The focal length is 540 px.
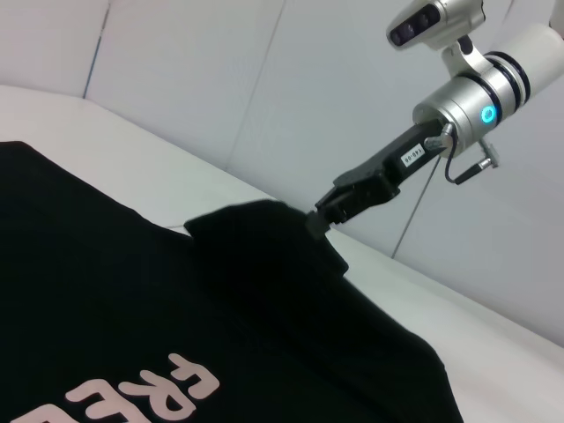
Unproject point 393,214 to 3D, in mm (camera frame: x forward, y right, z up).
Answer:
(871, 190, -1)

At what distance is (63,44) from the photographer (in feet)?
3.31

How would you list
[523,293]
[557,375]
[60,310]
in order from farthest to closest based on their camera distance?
[523,293] > [557,375] > [60,310]

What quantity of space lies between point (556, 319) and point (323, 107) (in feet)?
1.58

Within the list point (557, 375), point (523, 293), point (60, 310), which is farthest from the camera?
point (523, 293)

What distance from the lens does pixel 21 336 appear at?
0.36 meters

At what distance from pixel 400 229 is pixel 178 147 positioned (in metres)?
0.44

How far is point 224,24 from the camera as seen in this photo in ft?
3.13

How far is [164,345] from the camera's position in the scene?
41.1 cm

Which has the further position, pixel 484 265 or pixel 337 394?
pixel 484 265

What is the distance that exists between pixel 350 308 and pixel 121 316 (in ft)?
0.69

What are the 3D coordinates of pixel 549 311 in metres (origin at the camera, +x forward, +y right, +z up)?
(0.794, 0.400, -0.143)

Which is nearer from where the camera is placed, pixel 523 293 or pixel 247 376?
pixel 247 376

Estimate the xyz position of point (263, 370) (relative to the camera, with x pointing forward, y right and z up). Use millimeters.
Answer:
(428, -10, -124)

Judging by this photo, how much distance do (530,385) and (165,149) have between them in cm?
67.7

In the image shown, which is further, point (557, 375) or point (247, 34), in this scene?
point (247, 34)

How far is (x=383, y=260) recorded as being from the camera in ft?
2.79

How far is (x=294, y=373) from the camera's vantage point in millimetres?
440

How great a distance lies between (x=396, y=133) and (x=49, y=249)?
565mm

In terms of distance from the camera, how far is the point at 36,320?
0.38m

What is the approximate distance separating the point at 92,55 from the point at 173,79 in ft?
0.61

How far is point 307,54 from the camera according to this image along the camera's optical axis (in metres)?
0.90

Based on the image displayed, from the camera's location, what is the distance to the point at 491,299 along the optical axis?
82.5 cm
